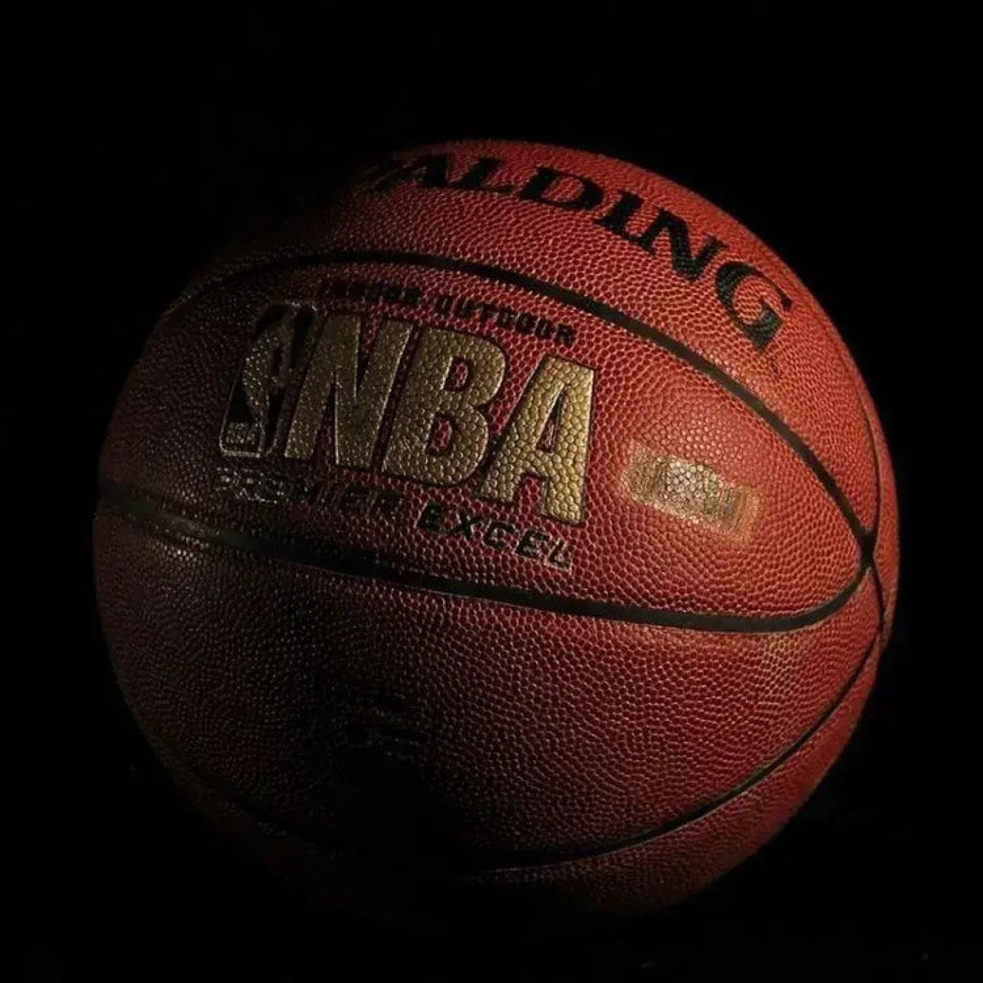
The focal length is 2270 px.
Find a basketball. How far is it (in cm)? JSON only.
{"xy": [494, 540], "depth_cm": 65.9}
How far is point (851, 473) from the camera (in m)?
0.716
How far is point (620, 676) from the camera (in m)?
0.667
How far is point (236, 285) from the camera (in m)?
0.714
